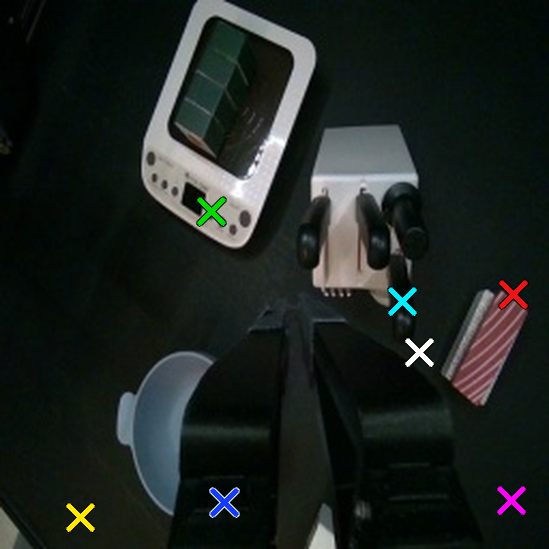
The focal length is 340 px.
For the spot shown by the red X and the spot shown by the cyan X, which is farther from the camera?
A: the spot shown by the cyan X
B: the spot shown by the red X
B
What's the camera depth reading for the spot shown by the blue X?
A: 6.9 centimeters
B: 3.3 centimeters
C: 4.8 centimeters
A
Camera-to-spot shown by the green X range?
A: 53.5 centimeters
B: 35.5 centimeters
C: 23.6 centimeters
B
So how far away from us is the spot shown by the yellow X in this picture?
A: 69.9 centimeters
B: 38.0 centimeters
B
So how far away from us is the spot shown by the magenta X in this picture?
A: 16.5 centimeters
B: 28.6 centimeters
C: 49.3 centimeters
B
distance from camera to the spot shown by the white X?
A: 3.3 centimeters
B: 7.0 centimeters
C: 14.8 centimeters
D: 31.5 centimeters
D
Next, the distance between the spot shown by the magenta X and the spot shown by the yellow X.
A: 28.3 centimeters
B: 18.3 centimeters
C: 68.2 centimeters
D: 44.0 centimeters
D
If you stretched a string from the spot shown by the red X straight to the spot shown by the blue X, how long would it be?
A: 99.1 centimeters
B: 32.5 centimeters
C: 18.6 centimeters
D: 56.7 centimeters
B
